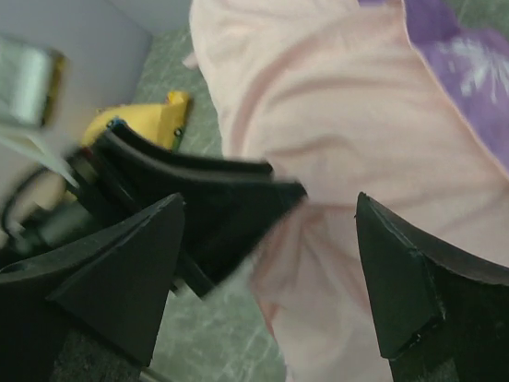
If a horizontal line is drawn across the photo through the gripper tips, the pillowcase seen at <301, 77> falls above it.
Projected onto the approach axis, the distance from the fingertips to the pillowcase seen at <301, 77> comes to 17 centimetres.
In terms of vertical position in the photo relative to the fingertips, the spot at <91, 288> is further down.
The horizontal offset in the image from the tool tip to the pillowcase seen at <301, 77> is 2 centimetres right.
